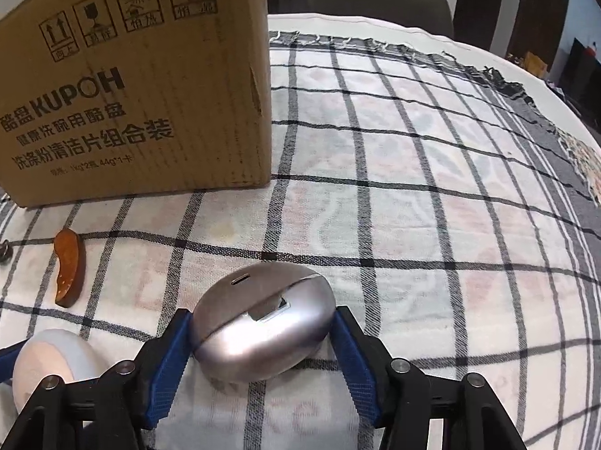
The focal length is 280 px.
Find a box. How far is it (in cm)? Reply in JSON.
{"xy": [136, 104], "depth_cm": 11.0}
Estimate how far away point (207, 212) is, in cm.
16.4
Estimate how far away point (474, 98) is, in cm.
22.9
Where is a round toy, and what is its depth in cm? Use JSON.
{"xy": [52, 365], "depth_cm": 9.0}
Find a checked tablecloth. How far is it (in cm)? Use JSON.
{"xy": [436, 202], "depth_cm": 15.5}
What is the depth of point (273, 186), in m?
0.170
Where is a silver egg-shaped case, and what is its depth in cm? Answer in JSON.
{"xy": [264, 329], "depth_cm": 9.6}
